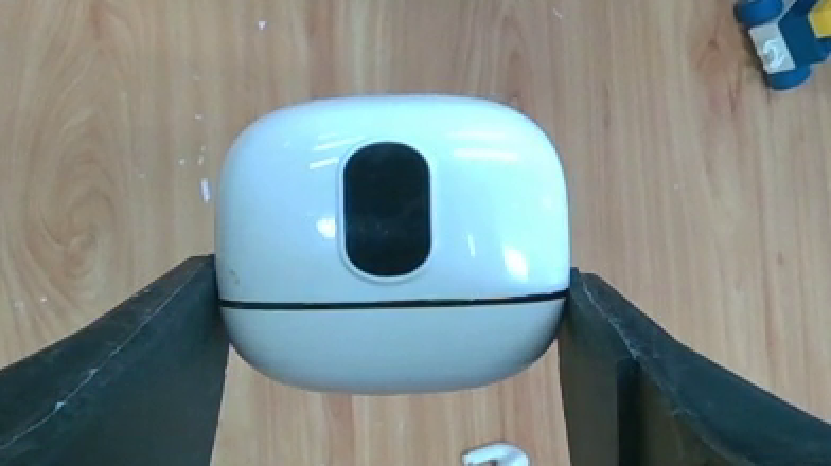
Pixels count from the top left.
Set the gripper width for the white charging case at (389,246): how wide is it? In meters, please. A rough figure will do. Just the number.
0.05
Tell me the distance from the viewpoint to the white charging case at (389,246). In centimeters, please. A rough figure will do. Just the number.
13
